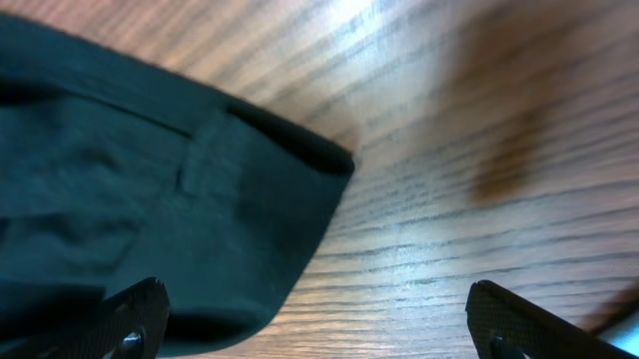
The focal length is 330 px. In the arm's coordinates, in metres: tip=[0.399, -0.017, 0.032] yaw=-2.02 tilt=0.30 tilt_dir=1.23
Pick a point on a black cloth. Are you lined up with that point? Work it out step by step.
Black cloth: at (167, 184)
Where the gripper would land: (346, 221)
Error right in the image ≈ -0.085 m
Error up in the image ≈ 0.003 m
Image right, in the arm's axes = (cos(yaw), sin(yaw)) = (cos(-2.02), sin(-2.02)) = (-0.434, -0.901)
Image up, in the arm's axes = (-sin(yaw), cos(yaw)) = (0.901, -0.434)
Move = error right · image right + error up · image up = -0.085 · (-0.434, -0.901) + 0.003 · (0.901, -0.434) = (0.040, 0.075) m
New position = tip + move = (0.399, -0.017) + (0.040, 0.075) = (0.439, 0.058) m
Length of the move = √(0.040² + 0.075²) = 0.085 m
Lined up (within 0.02 m)? 0.085 ≥ 0.02, so no
